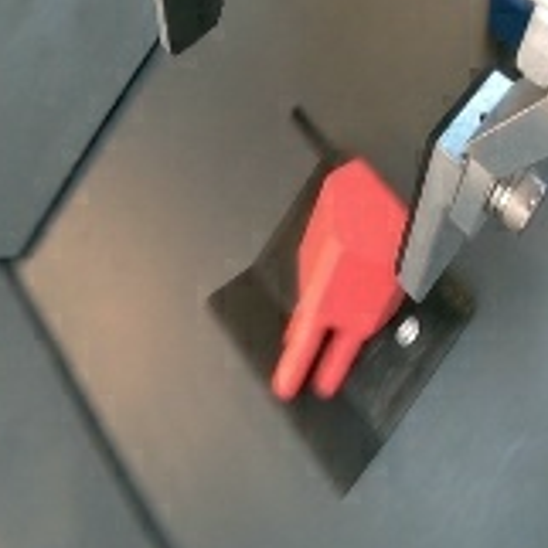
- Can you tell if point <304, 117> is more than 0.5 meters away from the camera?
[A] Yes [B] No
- B
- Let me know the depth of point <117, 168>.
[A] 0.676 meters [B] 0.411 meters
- B
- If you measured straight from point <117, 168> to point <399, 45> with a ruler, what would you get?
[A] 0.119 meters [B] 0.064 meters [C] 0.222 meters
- C
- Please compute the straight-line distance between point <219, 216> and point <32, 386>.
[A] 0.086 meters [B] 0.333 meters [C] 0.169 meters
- C
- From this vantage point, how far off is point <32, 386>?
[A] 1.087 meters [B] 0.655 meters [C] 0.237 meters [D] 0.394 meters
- D
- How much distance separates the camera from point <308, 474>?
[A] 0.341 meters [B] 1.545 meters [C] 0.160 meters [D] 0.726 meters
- A
